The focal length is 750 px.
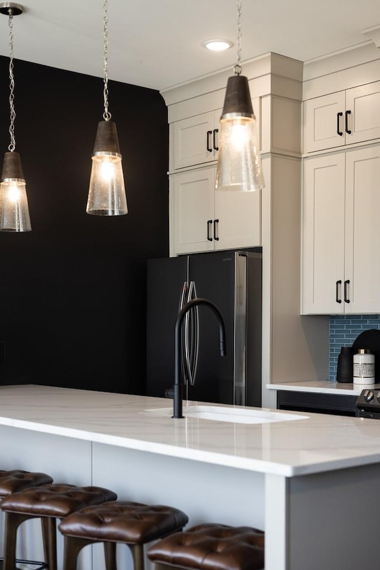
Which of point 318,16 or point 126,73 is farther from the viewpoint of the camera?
point 126,73

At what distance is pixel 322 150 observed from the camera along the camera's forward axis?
4702mm

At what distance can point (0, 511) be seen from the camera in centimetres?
347

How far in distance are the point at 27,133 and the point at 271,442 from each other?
120 inches

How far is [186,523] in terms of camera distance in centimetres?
239

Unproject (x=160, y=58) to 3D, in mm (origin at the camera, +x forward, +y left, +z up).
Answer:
(4612, 182, 1398)

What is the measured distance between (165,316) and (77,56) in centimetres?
174

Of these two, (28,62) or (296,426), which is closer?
(296,426)

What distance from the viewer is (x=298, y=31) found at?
417cm

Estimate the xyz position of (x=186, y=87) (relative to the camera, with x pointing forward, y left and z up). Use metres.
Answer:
(5.17, 0.02, 1.37)

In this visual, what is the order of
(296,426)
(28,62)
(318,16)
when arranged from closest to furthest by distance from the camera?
(296,426), (318,16), (28,62)

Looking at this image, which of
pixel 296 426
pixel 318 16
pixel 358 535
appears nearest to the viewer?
pixel 358 535

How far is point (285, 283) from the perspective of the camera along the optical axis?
15.5ft

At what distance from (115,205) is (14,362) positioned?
6.14ft

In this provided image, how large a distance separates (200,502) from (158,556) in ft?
1.57

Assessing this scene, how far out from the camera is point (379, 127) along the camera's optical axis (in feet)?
14.3

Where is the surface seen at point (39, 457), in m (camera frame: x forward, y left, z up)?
(3.23, 0.65, -0.75)

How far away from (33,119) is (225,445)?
308 cm

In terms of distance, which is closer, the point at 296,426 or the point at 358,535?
the point at 358,535

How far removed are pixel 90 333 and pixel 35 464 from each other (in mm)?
1705

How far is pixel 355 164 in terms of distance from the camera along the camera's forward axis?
4.50m

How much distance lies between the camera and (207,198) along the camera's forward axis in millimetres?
5082

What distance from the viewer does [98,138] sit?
120 inches
